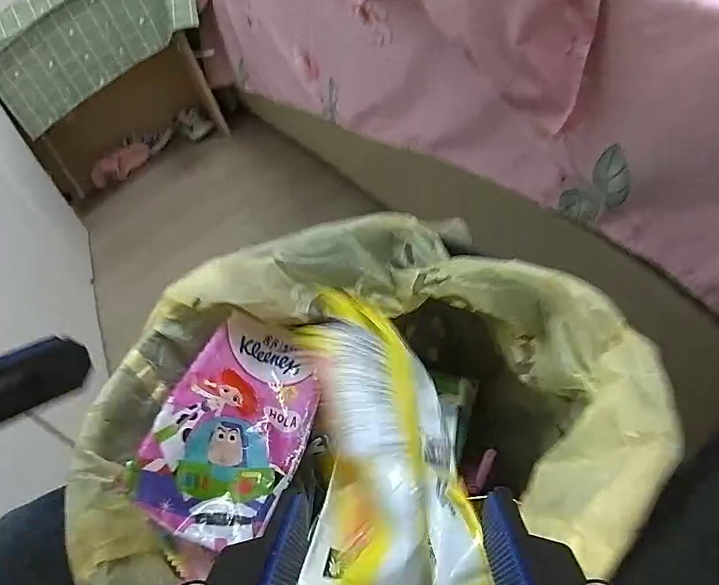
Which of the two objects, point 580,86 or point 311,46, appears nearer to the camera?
point 580,86

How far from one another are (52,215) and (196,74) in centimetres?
61.3

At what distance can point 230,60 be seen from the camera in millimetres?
1306

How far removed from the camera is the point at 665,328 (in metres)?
0.419

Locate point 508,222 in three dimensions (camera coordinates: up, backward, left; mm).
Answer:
(94, -603, -188)

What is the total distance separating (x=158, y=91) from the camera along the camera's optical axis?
1.552m

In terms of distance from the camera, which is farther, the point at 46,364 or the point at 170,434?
the point at 170,434

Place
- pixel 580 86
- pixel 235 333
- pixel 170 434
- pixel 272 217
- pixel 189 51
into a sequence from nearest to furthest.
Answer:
pixel 170 434 < pixel 235 333 < pixel 580 86 < pixel 272 217 < pixel 189 51

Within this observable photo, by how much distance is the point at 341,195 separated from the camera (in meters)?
1.119

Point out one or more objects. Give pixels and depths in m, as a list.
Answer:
- pink tissue pack (222, 439): 0.190 m

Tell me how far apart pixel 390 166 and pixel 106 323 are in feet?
2.546

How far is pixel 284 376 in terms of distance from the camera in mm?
208

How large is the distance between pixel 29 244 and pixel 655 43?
1.125 meters

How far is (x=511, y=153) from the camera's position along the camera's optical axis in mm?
511

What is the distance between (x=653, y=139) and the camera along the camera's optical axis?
325 millimetres

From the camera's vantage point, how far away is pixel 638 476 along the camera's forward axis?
4.31 inches

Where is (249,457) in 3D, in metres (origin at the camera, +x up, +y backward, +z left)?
(-0.066, -0.188, 0.046)

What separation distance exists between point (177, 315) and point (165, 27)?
1341mm
